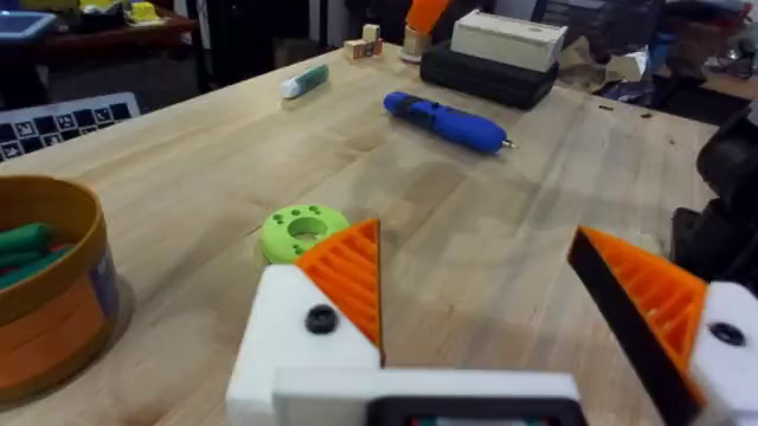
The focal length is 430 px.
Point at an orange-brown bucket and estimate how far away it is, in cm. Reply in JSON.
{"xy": [59, 303], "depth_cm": 26.0}
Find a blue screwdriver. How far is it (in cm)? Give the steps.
Pixel: (467, 129)
Edges: (384, 102), (515, 145)
Size in the image = sqrt((515 - 384)^2 + (145 - 102)^2) = 138 px
Actual size: about 21.4 cm
Depth = focal length * actual size / size in the image = 430 * 21.4 / 138 = 66.7 cm
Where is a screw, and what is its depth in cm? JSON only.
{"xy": [322, 314], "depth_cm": 13.2}
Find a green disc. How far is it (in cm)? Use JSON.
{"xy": [301, 224], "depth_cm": 43.5}
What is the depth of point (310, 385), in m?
0.102
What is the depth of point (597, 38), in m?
1.378
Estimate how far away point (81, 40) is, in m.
1.223
